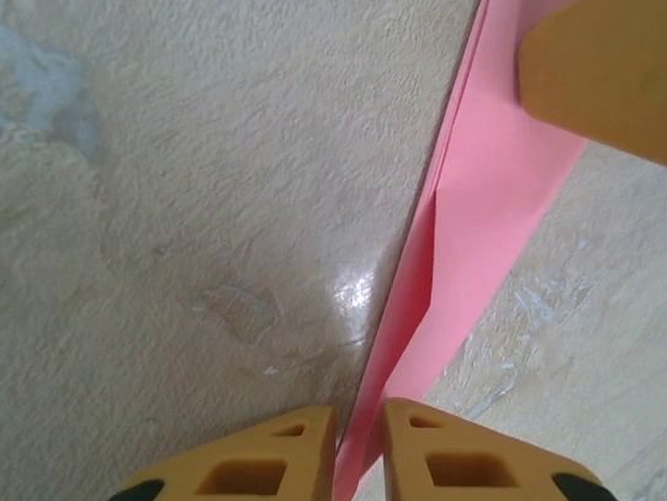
Question: What's the z-distance of point <133, 79> from the camera in cm? Leave out the unit.
Answer: 6.5

Question: From where this photo was taken, how far away is point <577, 300> in cm? Leave out the unit.
Answer: 11.8

Question: Next, the distance between point <551, 70> and point <319, 58>. I need it in cm. Leave out the unit.
Answer: 4.2

Question: How far back from the lens is point <260, 426> in cm? Leave out the unit.
Answer: 8.0

Question: How far into the scene is point <319, 58>, counting from the camera in cm? Leave out the unit.
Answer: 7.5

Question: Does point <551, 70> lie beyond 5 cm of the camera? (yes/no)
Answer: Yes.

